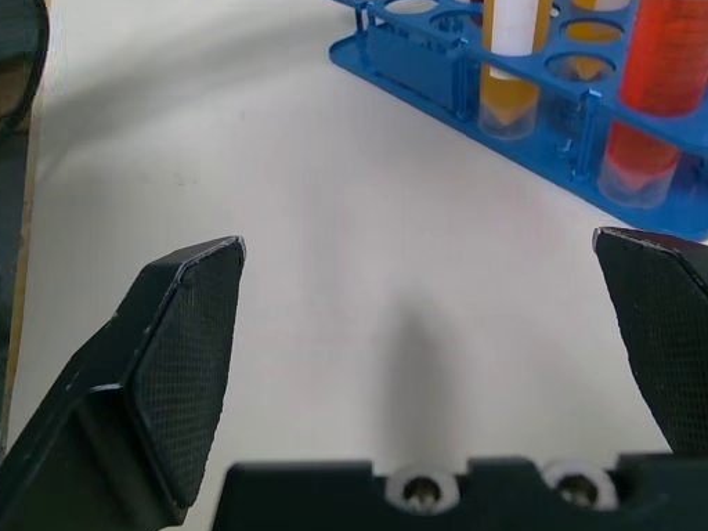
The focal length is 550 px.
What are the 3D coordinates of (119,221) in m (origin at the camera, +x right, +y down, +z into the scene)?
(-0.107, -0.020, 0.252)

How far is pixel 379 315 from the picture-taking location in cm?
19.4

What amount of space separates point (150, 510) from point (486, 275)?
15.4 cm

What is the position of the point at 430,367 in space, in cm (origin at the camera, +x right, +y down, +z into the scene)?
(2.5, 3.3, 17.6)

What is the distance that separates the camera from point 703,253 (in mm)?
76

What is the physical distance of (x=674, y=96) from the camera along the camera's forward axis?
0.18m

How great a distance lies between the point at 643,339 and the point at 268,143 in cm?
22.8

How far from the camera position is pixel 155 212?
9.97 inches

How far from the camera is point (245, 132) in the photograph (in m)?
0.29

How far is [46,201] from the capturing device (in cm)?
27.3

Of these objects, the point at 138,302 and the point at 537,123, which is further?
the point at 537,123

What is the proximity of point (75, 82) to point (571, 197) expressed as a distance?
0.32 meters

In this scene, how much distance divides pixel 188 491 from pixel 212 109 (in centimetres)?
27.4

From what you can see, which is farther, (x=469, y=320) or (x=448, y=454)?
(x=469, y=320)

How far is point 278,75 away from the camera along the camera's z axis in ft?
1.09

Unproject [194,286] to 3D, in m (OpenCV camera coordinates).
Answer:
(-0.023, 0.003, 0.079)

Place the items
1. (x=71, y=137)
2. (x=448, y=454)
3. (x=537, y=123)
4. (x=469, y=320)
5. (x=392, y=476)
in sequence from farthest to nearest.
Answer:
(x=71, y=137)
(x=537, y=123)
(x=469, y=320)
(x=448, y=454)
(x=392, y=476)

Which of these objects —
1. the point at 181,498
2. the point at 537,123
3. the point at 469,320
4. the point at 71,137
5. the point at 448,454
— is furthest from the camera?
the point at 71,137

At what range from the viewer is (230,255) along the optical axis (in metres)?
0.10

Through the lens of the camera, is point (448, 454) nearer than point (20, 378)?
Yes

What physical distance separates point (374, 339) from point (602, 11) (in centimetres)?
19.6

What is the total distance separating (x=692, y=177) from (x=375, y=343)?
15.1 cm

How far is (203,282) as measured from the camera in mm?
83
